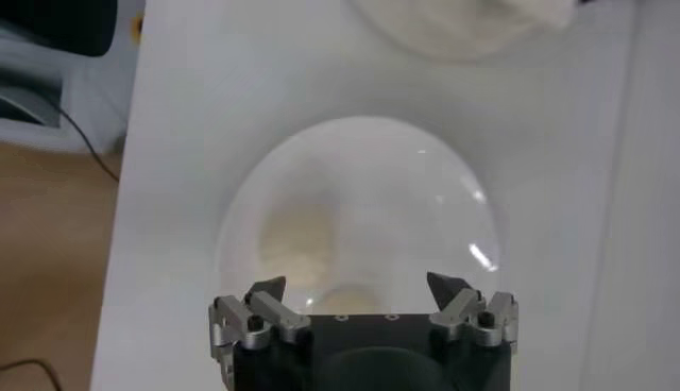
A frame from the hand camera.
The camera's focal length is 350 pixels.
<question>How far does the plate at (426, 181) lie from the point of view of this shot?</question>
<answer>About 39.8 cm.</answer>
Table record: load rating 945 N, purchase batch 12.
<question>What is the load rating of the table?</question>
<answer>945 N</answer>
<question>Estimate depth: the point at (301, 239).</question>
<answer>About 37.5 cm.</answer>
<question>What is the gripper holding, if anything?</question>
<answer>Nothing that can be seen</answer>
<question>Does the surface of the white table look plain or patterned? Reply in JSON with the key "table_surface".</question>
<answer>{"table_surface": "plain"}</answer>
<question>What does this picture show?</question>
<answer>A black and silver gripper is over a pale round dish-like object with blurry cream-coloured shapes in it, on a white table, with a brown floor off to the left.</answer>
